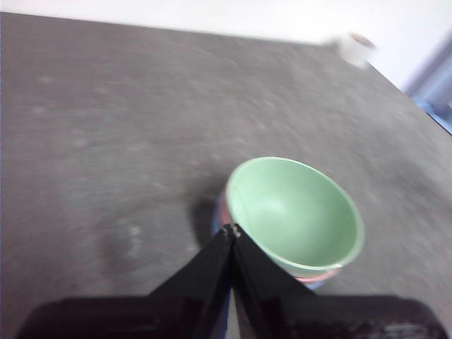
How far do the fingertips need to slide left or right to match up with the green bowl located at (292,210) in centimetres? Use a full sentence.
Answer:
The lateral move that lines the hand up with the green bowl located at (292,210) is 8.1 centimetres to the right.
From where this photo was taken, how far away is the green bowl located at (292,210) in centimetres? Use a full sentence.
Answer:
From the lens, the green bowl located at (292,210) is about 42.3 centimetres away.
